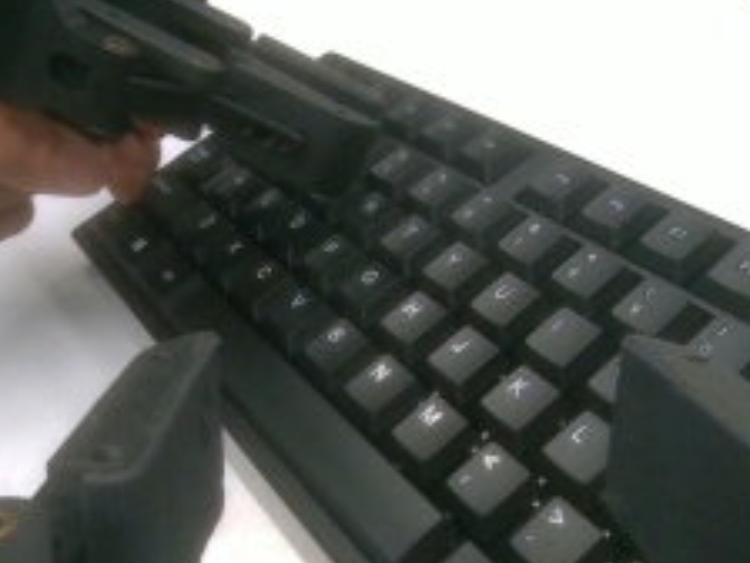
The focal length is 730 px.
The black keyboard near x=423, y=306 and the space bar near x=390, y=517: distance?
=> 6.0 centimetres
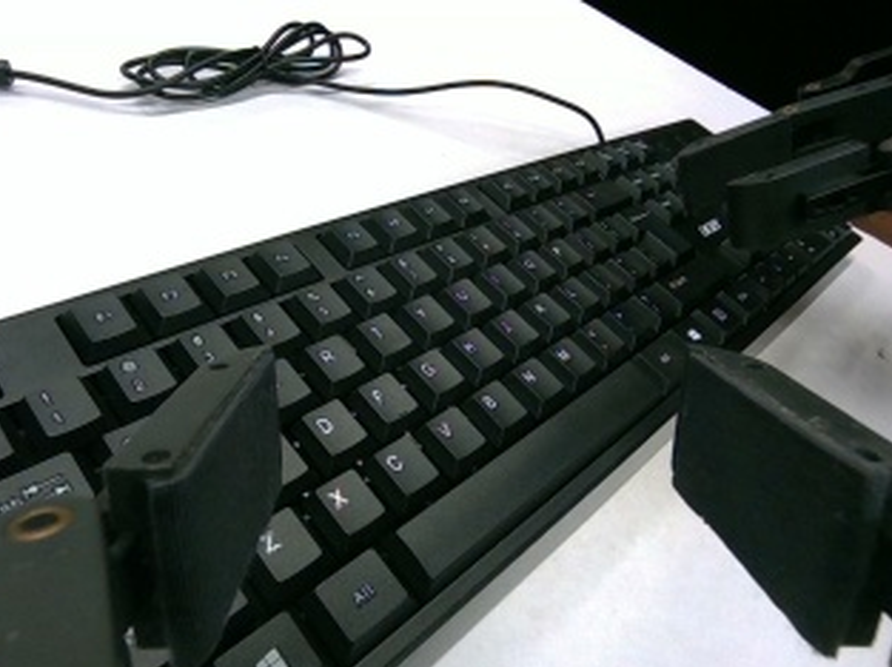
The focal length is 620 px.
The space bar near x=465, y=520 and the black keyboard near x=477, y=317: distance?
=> 7.3 centimetres
